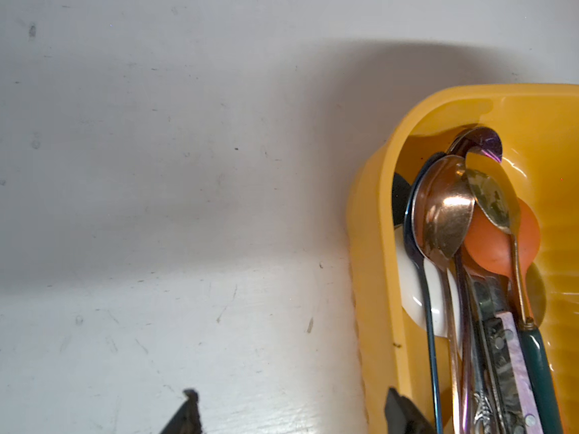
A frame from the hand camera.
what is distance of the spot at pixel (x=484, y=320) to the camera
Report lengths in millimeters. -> About 193 mm.
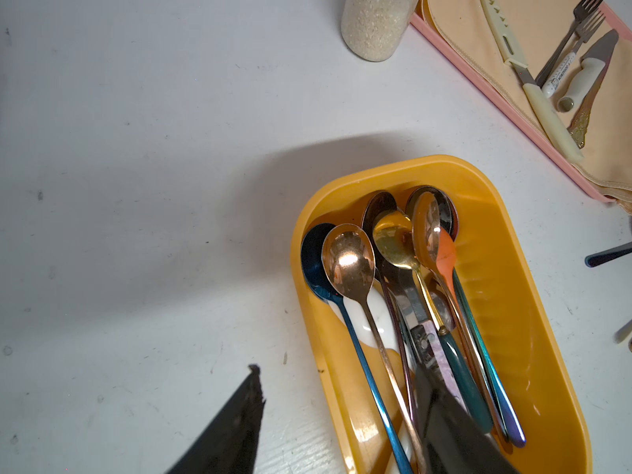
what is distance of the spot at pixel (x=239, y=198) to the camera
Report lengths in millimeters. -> About 219 mm.
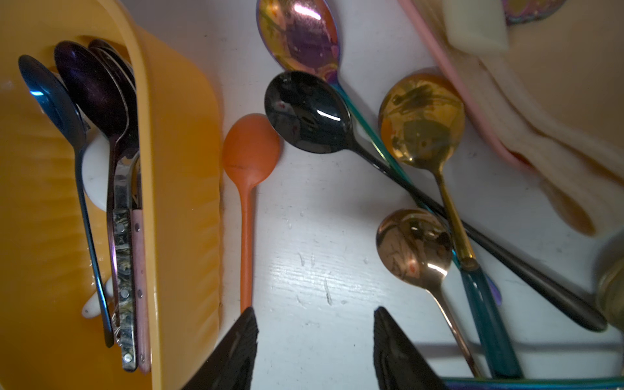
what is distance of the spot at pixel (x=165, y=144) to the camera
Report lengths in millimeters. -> About 100 mm.
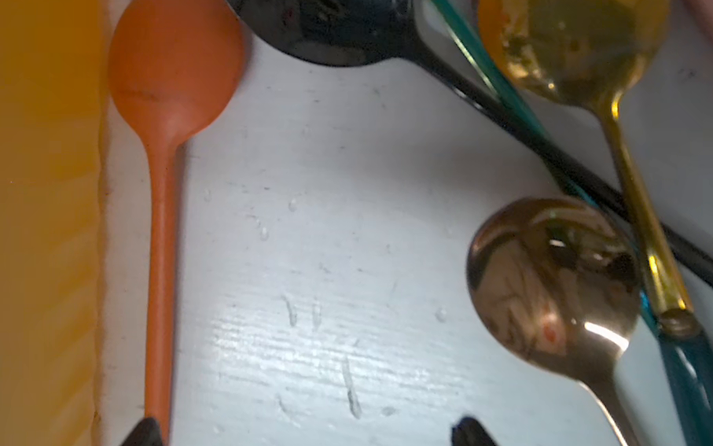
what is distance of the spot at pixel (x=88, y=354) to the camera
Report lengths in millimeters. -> About 161 mm.
